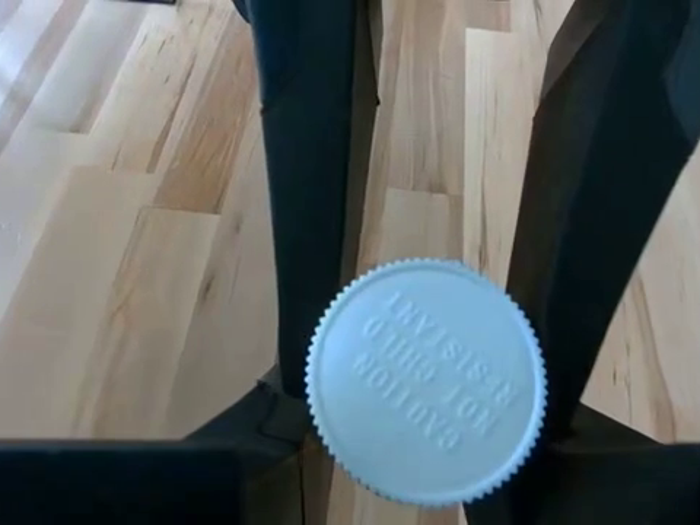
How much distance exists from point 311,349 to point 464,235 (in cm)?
20.6

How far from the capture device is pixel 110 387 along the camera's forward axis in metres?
0.214

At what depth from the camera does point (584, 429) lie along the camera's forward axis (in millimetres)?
62

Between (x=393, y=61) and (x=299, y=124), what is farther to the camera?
(x=393, y=61)

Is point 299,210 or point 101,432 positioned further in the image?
point 101,432

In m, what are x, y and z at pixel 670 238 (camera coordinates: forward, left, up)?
(0.258, -0.176, 0.013)

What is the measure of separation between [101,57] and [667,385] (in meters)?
0.377

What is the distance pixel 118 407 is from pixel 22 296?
79 mm

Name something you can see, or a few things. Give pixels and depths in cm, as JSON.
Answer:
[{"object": "light-wood worktop", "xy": [73, 250], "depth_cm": 24.4}]

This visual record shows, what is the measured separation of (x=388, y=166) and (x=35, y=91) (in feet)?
0.737

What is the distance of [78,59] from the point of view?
0.306 metres

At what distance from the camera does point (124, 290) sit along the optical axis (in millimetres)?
235

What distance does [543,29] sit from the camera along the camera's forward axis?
1.087 ft

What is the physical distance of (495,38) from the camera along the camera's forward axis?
1.071 feet

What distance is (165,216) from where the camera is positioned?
255 mm

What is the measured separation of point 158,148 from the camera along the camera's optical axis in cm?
27.6

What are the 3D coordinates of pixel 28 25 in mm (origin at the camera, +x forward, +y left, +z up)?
(319, 218, 161)

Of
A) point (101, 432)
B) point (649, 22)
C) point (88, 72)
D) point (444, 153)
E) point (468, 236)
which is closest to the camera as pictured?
point (649, 22)
